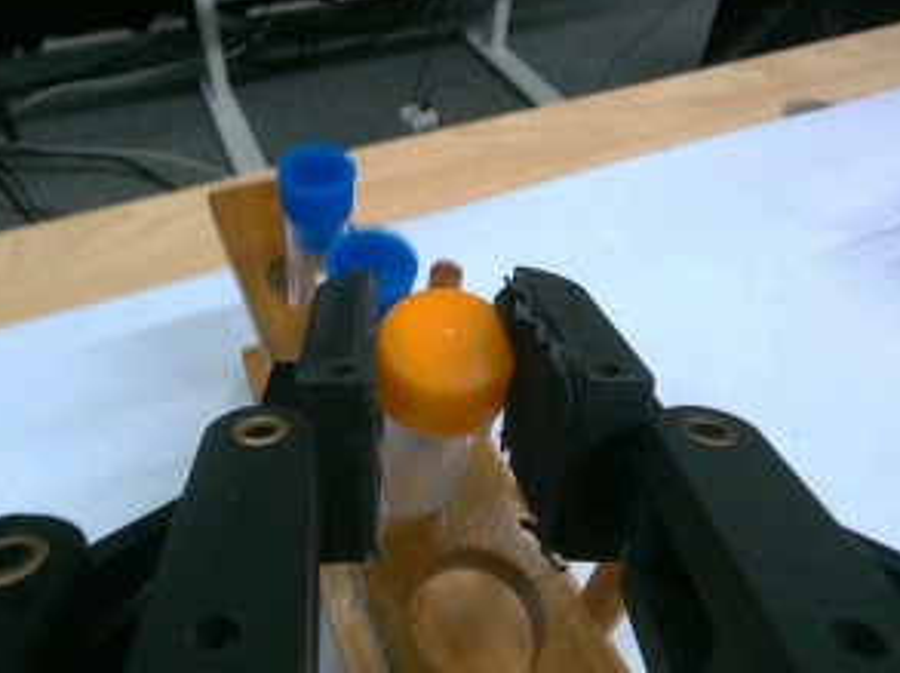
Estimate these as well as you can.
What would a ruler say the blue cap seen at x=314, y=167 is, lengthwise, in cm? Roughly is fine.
2cm
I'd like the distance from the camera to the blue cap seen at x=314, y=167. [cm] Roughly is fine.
14cm
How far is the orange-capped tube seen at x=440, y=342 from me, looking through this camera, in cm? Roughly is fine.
9cm
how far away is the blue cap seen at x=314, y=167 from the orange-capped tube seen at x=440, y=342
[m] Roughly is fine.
0.07m
